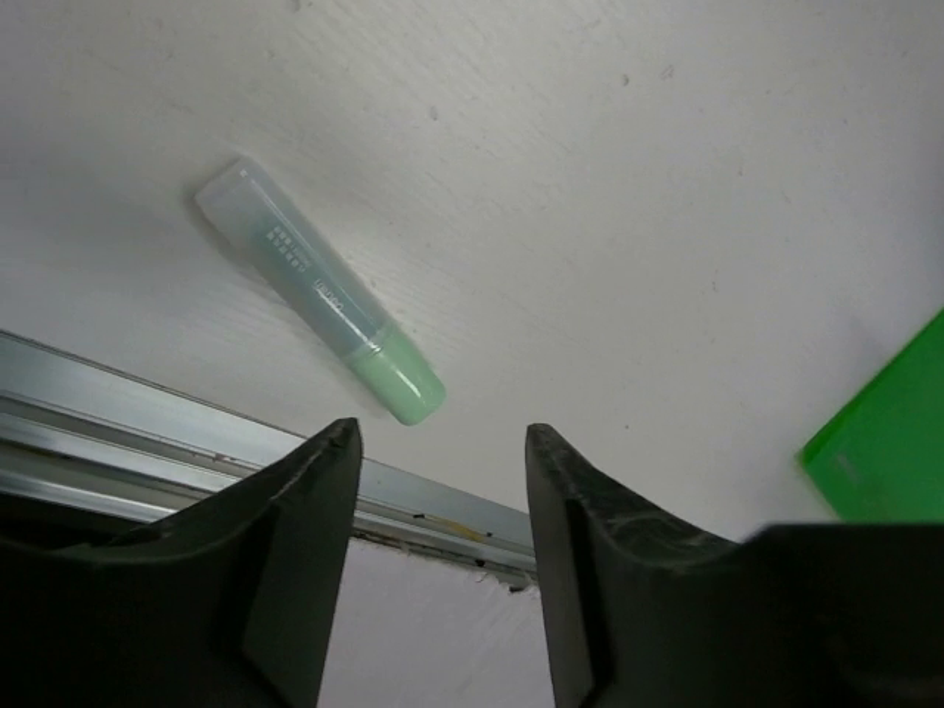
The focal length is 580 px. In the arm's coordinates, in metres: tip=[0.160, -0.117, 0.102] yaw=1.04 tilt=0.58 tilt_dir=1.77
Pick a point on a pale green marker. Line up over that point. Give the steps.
Pale green marker: at (317, 310)
Spot straight below the gripper: (358, 315)
Error right in the image ~ -0.013 m
Error up in the image ~ 0.005 m
Image right, in the arm's axes = (cos(yaw), sin(yaw)) = (cos(1.04), sin(1.04)) = (0.506, 0.862)
Image up, in the arm's axes = (-sin(yaw), cos(yaw)) = (-0.862, 0.506)
Move = error right * image right + error up * image up = -0.013 * (0.506, 0.862) + 0.005 * (-0.862, 0.506) = (-0.011, -0.009) m
New position = tip + move = (0.160, -0.117) + (-0.011, -0.009) = (0.149, -0.126) m
Distance to move = sqrt((-0.011)**2 + (-0.009)**2) = 0.014 m
Lined up already (within 0.02 m)? 0.014 < 0.02, so yes
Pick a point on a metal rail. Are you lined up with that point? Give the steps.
Metal rail: at (177, 421)
Spot straight below the gripper: (358, 315)
Error right in the image ~ -0.069 m
Error up in the image ~ -0.039 m
Image right, in the arm's axes = (cos(yaw), sin(yaw)) = (cos(1.04), sin(1.04)) = (0.506, 0.862)
Image up, in the arm's axes = (-sin(yaw), cos(yaw)) = (-0.862, 0.506)
Move = error right * image right + error up * image up = -0.069 * (0.506, 0.862) + (-0.039) * (-0.862, 0.506) = (-0.001, -0.079) m
New position = tip + move = (0.160, -0.117) + (-0.001, -0.079) = (0.159, -0.196) m
Distance to move = sqrt((-0.001)**2 + (-0.079)**2) = 0.079 m
Lined up (within 0.02 m)? 0.079 >= 0.02, so no
